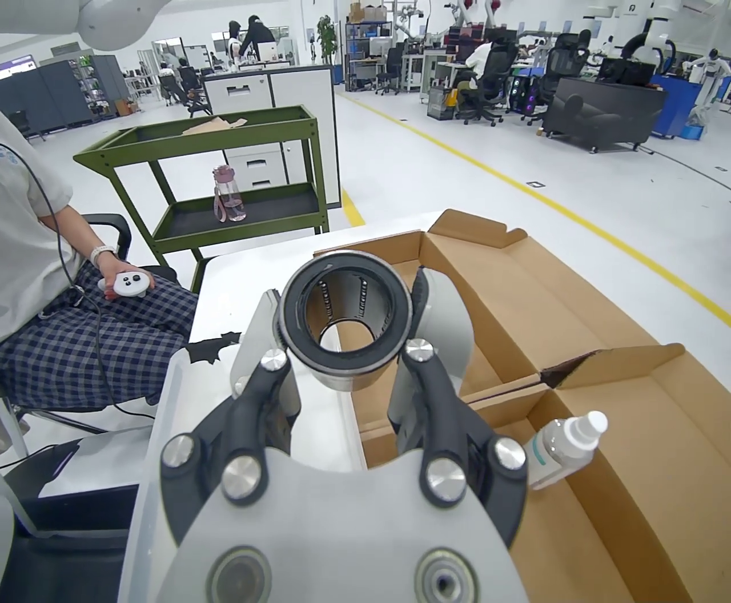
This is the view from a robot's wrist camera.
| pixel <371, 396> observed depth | 361mm |
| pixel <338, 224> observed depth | 1889mm |
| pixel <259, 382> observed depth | 82mm |
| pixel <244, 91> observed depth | 1574mm |
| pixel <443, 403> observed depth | 74mm |
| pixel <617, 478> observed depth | 215mm |
